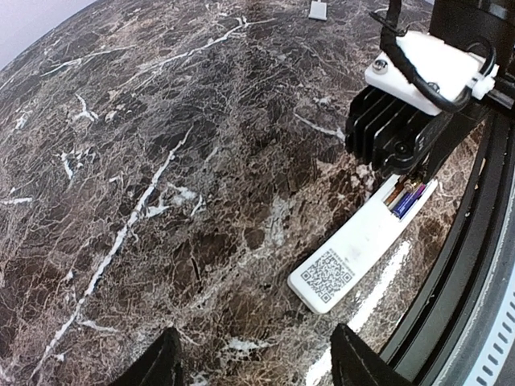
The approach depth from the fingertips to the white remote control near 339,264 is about 8 centimeters.
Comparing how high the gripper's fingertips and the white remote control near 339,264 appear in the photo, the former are lower.
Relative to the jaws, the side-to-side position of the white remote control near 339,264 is 6 centimeters to the right.
